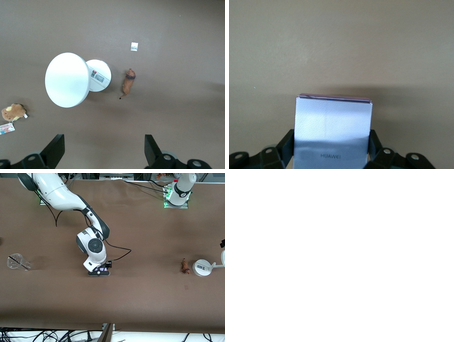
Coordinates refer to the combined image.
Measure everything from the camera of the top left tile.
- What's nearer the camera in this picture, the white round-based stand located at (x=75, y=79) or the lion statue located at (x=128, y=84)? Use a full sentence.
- In the comparison between the white round-based stand located at (x=75, y=79) and the lion statue located at (x=128, y=84), the closer to the camera is the white round-based stand.
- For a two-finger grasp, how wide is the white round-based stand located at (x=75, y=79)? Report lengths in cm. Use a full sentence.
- The white round-based stand located at (x=75, y=79) is approximately 10.2 centimetres in width.
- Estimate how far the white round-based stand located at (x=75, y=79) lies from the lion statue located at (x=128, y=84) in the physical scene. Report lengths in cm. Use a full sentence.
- Measured in 3D, the distance from the lion statue located at (x=128, y=84) to the white round-based stand located at (x=75, y=79) is 23.8 centimetres.
